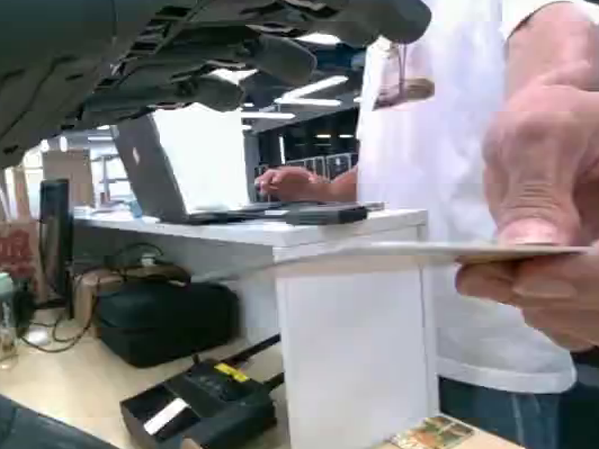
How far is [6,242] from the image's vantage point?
130.3cm

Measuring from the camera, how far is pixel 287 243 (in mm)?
431

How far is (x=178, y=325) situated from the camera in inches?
32.63

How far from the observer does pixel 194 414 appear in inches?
20.81

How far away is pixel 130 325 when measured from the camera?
0.799 meters

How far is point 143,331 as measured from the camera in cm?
80.3
